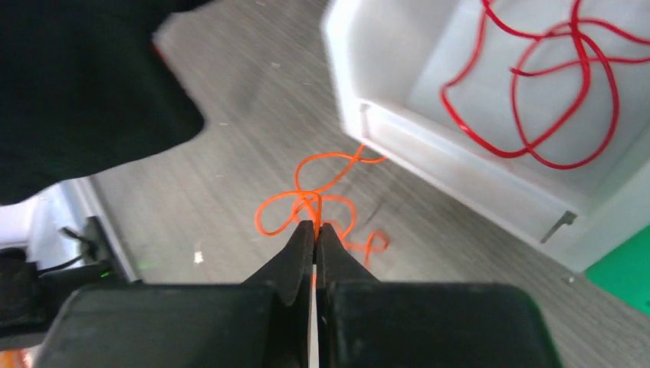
<question>Tell me the distance from the camera to the surface at (354, 111). [m]</question>
<answer>0.160 m or so.</answer>
<question>Say the depth of the surface at (124, 205). [m]</question>
<answer>Close to 0.404 m.</answer>
<question>Of the surface at (44, 77) and the surface at (143, 133), which has the smaller depth?</question>
<answer>The surface at (44, 77) is closest.</answer>
<question>Distance from the surface at (124, 205) to the surface at (62, 221), in m?</question>
<answer>About 0.210 m apart.</answer>
<question>How far is the surface at (62, 221) from where the picture was taken, in m?</question>
<answer>Its depth is about 0.522 m.</answer>
